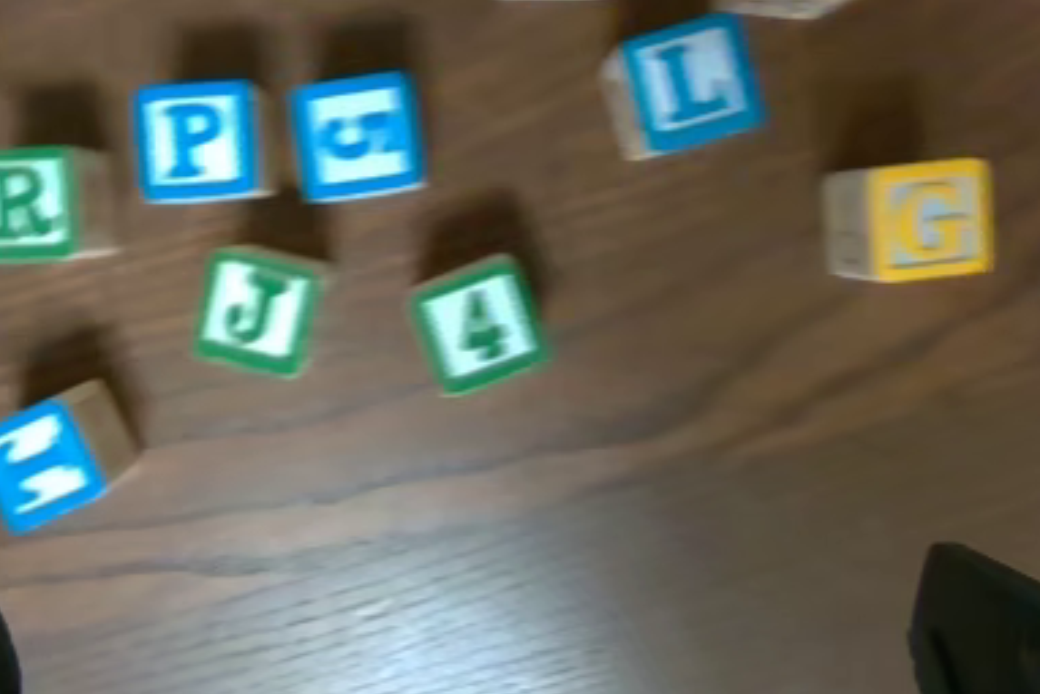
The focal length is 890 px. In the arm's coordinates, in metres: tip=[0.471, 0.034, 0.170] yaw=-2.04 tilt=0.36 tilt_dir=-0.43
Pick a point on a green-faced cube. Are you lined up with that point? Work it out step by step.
Green-faced cube: at (477, 319)
Going straight down, the gripper lands at: (447, 402)
Error right in the picture ≈ 0.009 m
Error up in the picture ≈ 0.027 m
Picture right, in the arm's axes = (cos(yaw), sin(yaw)) = (cos(-2.04), sin(-2.04)) = (-0.452, -0.892)
Picture up, in the arm's axes = (-sin(yaw), cos(yaw)) = (0.892, -0.452)
Move = error right × picture right + error up × picture up = 0.009 × (-0.452, -0.892) + 0.027 × (0.892, -0.452) = (0.020, -0.020) m
Goal = tip + move = (0.471, 0.034) + (0.020, -0.020) = (0.491, 0.014) m
Length of the move = √(0.020² + (-0.020)²) = 0.028 m
Lined up (within 0.02 m)? 0.028 ≥ 0.02, so no
